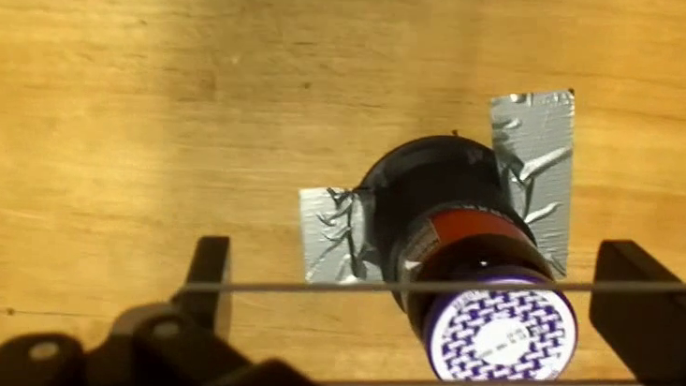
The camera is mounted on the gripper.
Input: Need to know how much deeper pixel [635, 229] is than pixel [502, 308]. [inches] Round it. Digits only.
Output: 6
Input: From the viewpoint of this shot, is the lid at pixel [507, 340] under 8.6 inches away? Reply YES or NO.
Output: NO.
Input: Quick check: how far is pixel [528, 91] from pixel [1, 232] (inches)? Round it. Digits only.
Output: 13
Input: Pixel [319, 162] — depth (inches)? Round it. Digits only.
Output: 16
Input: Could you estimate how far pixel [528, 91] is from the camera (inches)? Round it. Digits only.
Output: 16
